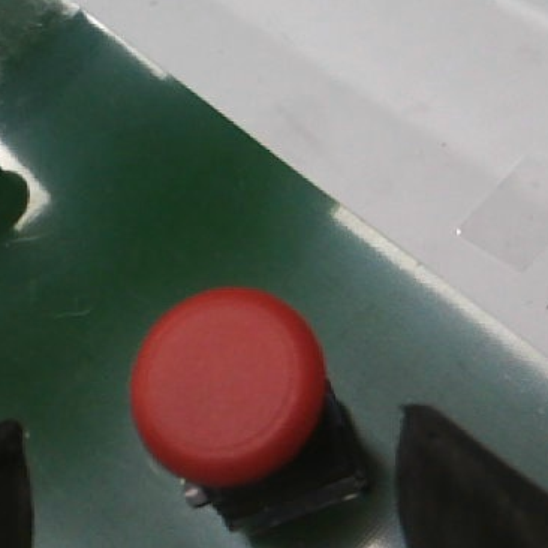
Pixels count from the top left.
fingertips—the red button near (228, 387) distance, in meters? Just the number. 0.034
